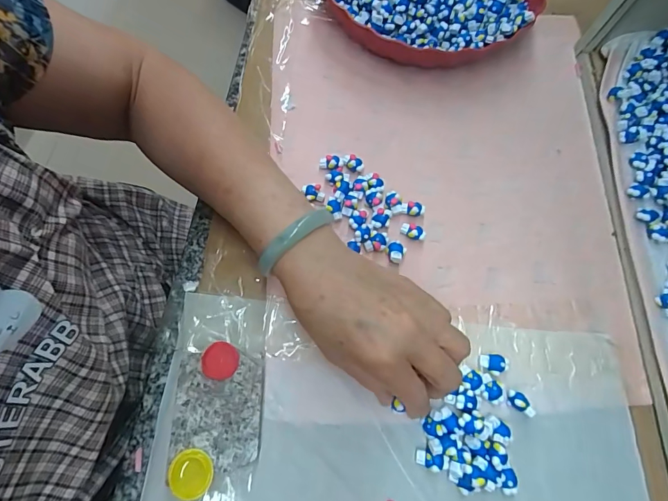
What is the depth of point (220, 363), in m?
0.283
